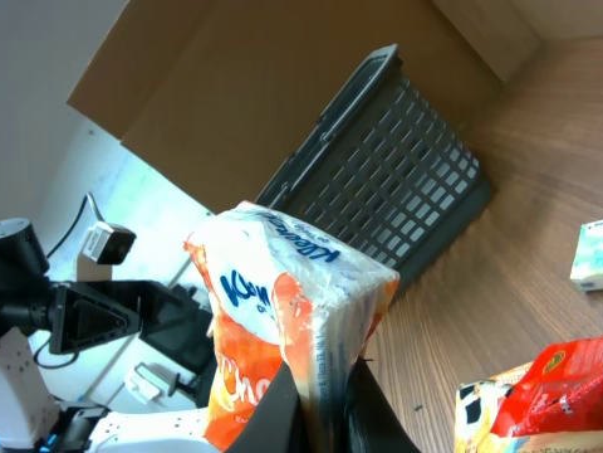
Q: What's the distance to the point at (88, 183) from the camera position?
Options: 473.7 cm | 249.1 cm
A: 249.1 cm
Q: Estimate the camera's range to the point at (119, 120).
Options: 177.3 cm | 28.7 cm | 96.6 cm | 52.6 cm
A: 96.6 cm
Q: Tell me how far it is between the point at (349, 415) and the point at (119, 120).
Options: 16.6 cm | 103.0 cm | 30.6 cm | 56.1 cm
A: 103.0 cm
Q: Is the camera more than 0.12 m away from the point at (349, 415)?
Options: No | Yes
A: No
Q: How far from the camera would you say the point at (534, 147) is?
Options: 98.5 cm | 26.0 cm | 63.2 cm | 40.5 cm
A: 63.2 cm
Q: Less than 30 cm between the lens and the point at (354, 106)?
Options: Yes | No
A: No
